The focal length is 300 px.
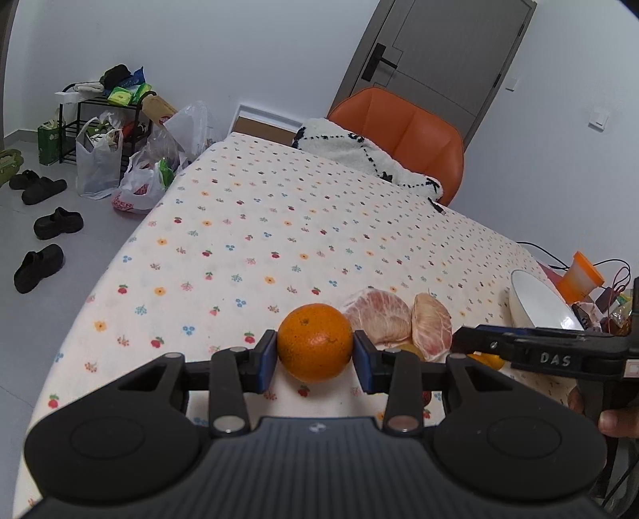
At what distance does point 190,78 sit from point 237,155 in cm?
143.3

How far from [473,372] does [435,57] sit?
5.962 ft

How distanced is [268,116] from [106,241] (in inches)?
42.17

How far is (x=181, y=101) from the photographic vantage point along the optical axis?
1.388 meters

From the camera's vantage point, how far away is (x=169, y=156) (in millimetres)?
1351

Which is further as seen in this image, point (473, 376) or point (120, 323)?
point (120, 323)

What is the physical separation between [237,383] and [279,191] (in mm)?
285

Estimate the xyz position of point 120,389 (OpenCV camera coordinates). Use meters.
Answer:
(-0.057, 0.035, 0.067)

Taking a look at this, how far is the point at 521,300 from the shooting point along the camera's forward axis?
1.149 ft

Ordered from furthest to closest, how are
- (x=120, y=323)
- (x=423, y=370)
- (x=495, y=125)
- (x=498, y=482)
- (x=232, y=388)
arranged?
(x=495, y=125)
(x=120, y=323)
(x=423, y=370)
(x=232, y=388)
(x=498, y=482)

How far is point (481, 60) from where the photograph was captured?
49.44 inches

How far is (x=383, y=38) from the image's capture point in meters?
1.226

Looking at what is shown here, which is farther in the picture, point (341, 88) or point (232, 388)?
point (341, 88)

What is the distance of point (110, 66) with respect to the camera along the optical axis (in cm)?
114.4

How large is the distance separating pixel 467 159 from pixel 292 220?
5.743 feet

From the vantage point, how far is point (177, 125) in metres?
1.258

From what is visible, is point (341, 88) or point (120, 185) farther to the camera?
point (341, 88)

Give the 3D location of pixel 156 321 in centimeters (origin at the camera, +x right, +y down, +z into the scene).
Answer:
(-9.6, 3.3, 15.7)

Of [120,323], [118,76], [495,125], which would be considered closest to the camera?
[120,323]

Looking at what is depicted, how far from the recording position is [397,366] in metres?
0.092

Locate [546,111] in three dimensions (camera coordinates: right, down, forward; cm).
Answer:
(115.0, -77.3, 99.5)

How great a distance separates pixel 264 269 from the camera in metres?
0.228

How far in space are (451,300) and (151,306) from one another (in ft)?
0.924
